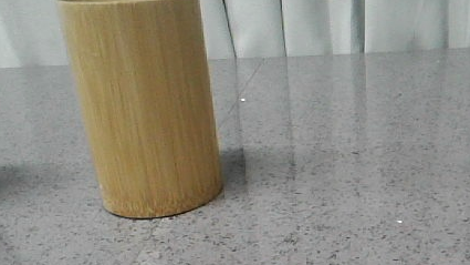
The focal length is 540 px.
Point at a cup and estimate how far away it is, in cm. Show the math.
Location: (134, 40)
Opposite edges: (81, 110), (211, 92)
Size in pixels = √((211 - 81)² + (110 - 92)²) = 131 px
Physical size ≈ 7.7 cm
Distance from the camera = focal length × physical size / size in pixels = 540 × 7.7 / 131 = 31.7 cm
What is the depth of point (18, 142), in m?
0.495
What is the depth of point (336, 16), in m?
0.738
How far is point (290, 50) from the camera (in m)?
0.754
